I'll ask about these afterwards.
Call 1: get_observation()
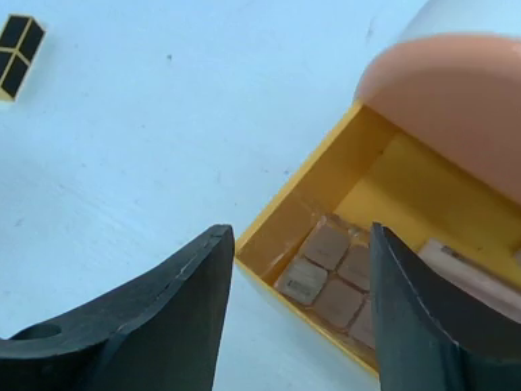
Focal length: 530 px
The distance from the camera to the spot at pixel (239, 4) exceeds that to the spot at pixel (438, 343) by 0.40 m.
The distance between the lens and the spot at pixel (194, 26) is 0.47 m.
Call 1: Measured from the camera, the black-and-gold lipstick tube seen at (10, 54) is 0.47 m away.
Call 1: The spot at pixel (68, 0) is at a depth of 0.51 m.
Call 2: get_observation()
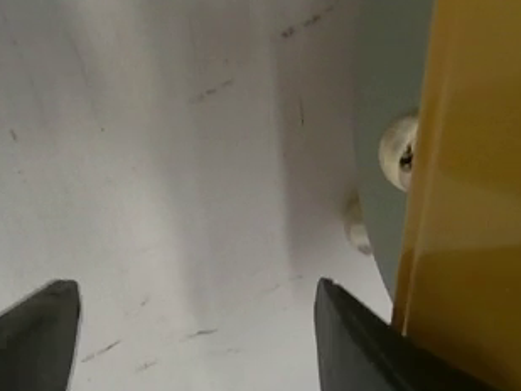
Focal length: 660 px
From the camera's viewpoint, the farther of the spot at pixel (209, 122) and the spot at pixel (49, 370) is the spot at pixel (209, 122).
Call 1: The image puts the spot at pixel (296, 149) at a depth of 0.41 m.
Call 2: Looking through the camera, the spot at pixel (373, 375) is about 0.09 m away.
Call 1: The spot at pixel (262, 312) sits 0.37 m from the camera.
